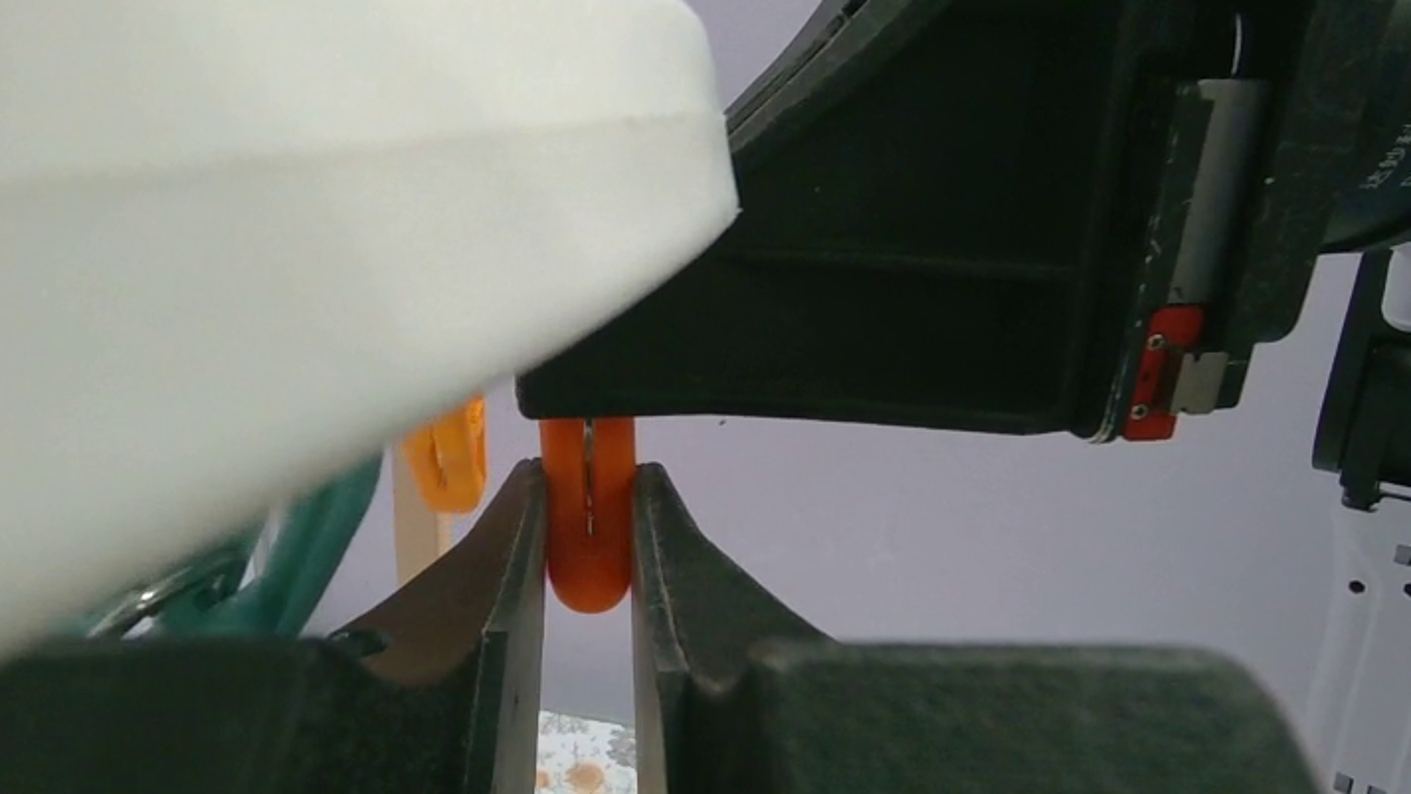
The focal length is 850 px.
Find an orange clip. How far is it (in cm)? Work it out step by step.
Pixel: (586, 464)
Endpoints: (587, 422), (587, 612)
Size in pixels = 612 - 422 = 190 px
True size ≈ 3.2 cm
Distance from the camera = focal length · true size / size in pixels = 850 · 3.2 / 190 = 14.3 cm
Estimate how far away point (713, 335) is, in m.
0.133
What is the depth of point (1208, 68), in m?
0.112
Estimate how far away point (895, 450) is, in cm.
72.2
